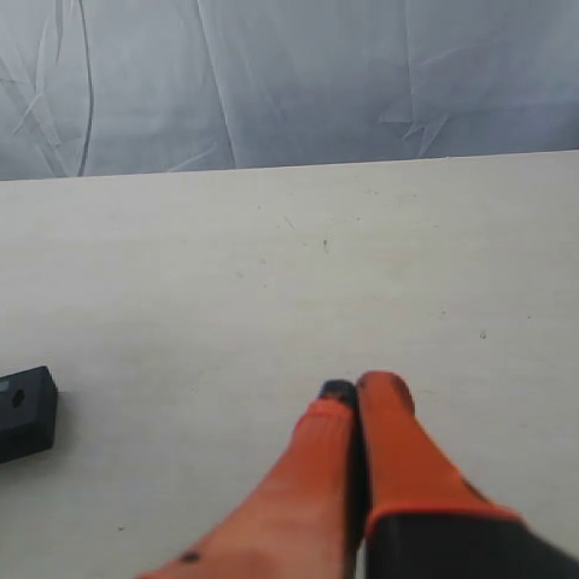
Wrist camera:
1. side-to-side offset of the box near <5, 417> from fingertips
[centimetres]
Close to 20.0 cm to the left.
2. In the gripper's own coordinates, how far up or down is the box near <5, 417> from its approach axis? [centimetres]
It's 13.0 cm down in the gripper's frame.
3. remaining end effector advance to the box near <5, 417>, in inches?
Approximately 7.7 in.
